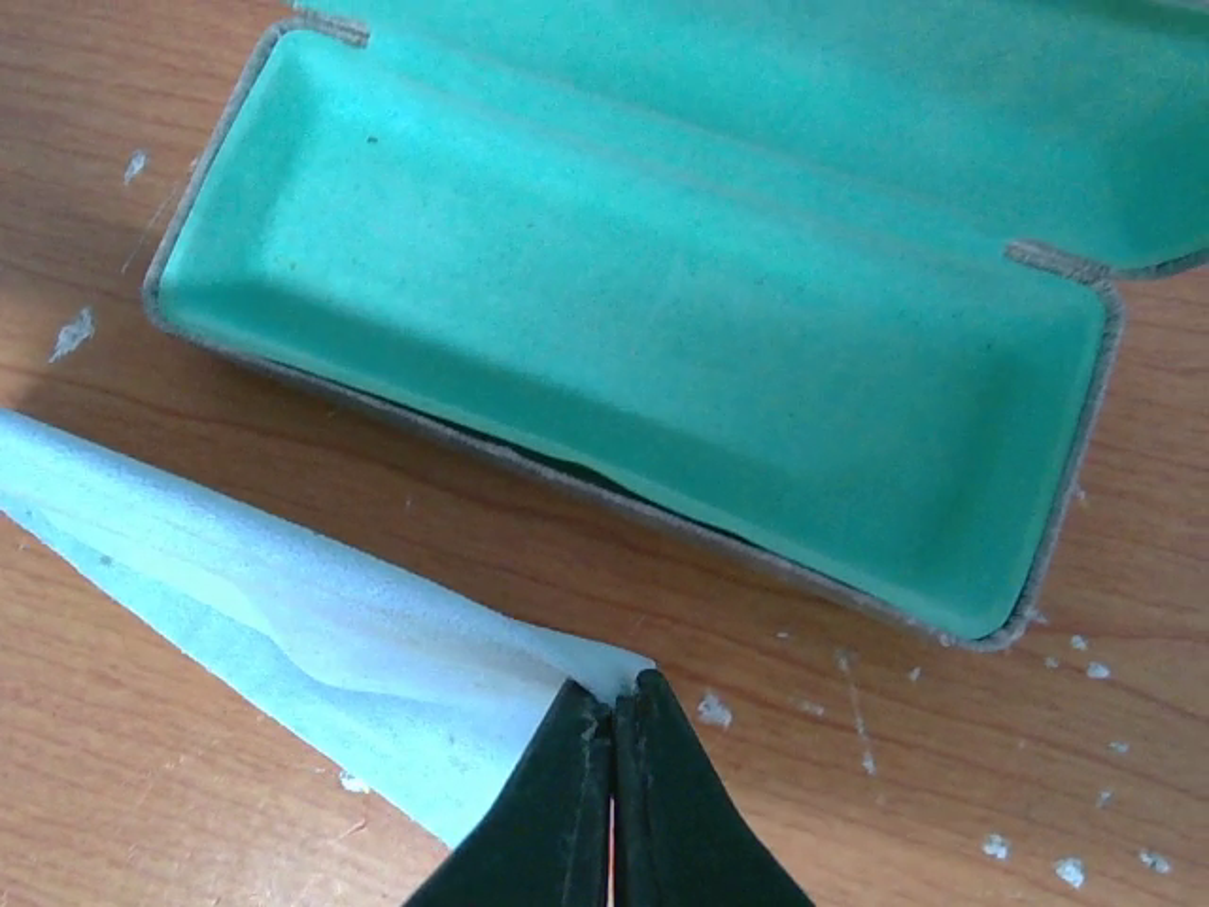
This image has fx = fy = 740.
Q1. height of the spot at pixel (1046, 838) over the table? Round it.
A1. It's 0 inches up.

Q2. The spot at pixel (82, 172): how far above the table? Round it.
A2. It's 0 inches up.

